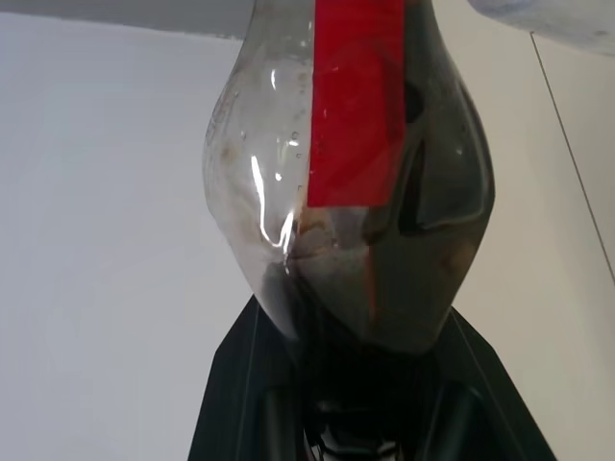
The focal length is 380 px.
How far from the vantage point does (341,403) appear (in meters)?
0.066

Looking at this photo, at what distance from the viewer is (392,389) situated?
6.6 cm

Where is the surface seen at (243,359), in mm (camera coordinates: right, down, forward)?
(-11, 22, 64)

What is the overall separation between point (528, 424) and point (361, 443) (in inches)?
1.11

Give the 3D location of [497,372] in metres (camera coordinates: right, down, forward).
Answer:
(0.033, 0.024, 0.065)

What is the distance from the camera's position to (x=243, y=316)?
2.84 inches

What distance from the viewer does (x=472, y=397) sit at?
6.2cm

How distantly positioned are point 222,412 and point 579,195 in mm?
275

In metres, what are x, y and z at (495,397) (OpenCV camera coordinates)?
(0.031, 0.027, 0.062)

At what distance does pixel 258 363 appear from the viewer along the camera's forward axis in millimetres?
64

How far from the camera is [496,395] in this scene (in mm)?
62

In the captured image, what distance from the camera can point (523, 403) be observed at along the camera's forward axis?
6.2 centimetres

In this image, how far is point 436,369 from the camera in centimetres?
6.5

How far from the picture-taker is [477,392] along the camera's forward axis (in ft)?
0.204
